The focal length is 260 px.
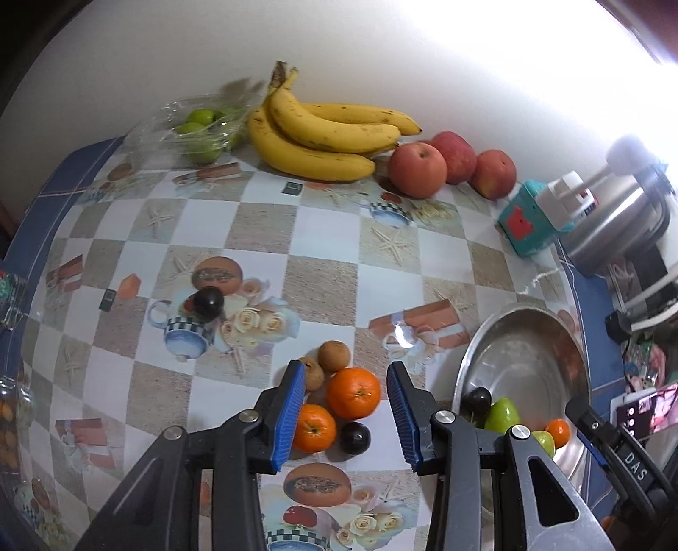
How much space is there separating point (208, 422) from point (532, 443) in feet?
0.69

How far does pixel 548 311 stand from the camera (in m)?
0.23

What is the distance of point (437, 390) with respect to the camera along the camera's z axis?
0.695 ft

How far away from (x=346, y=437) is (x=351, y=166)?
0.27 metres

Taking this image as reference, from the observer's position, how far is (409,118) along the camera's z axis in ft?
0.90

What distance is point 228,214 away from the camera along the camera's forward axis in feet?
0.81

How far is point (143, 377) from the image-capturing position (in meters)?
0.17

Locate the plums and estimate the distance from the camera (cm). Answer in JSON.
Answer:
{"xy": [355, 438], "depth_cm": 16.7}

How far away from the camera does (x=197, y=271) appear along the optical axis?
219mm

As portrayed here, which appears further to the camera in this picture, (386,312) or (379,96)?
(379,96)

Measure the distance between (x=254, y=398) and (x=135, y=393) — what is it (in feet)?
0.38

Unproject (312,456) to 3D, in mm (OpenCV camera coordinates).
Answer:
(-24, 123, 175)

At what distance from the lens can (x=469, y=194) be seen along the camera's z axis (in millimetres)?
333

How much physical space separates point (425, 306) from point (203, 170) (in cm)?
31.3

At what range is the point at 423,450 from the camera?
6.4 centimetres

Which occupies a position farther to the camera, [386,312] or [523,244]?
[523,244]

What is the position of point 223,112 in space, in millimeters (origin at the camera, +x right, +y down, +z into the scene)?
(-173, -269, 277)

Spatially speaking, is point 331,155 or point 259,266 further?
point 331,155
